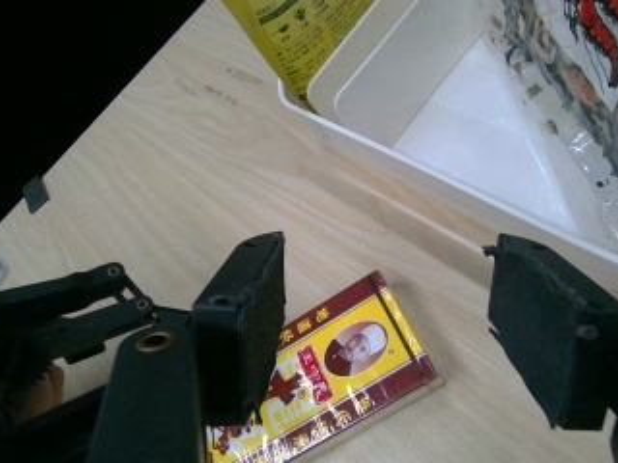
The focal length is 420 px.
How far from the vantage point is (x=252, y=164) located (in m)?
0.315

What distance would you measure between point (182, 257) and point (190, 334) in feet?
0.812

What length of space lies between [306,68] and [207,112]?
6.61 inches

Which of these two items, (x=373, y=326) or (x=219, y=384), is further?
(x=373, y=326)

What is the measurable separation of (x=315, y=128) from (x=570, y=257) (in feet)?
0.498

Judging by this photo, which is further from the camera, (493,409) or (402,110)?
(402,110)

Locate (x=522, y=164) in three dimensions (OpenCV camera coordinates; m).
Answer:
(0.116, -0.036, 0.219)

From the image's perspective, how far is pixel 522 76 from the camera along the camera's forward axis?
21.1 cm

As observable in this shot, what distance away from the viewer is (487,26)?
0.246 m

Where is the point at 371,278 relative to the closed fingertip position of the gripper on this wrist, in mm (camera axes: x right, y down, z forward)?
(12, 15, 95)

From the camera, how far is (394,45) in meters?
0.221

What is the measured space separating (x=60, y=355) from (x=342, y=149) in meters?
0.178

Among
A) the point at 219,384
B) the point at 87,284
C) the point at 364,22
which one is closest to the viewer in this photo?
the point at 219,384

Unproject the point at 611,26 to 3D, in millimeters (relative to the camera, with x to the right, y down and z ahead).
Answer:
(104, -71, 134)

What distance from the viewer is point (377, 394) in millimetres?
181

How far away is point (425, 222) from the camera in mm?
231

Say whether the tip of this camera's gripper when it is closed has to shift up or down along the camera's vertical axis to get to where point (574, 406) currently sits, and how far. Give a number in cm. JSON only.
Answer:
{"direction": "down", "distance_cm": 2.2}

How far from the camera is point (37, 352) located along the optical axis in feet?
0.624

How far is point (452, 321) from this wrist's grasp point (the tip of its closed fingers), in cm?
11.1

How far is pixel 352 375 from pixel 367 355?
1.1 centimetres

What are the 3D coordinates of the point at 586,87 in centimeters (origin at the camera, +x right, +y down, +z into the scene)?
(11.2, -5.8, 15.9)

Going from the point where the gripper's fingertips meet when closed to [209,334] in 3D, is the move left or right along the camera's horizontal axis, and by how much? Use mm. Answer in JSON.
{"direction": "left", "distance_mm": 35}

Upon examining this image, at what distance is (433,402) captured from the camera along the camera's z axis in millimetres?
191

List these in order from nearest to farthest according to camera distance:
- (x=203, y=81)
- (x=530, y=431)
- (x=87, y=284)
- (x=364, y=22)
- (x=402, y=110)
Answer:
(x=530, y=431) < (x=87, y=284) < (x=364, y=22) < (x=402, y=110) < (x=203, y=81)

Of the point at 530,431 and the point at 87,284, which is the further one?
the point at 87,284

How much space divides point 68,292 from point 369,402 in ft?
0.484

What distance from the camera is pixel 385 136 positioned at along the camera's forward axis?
251 millimetres
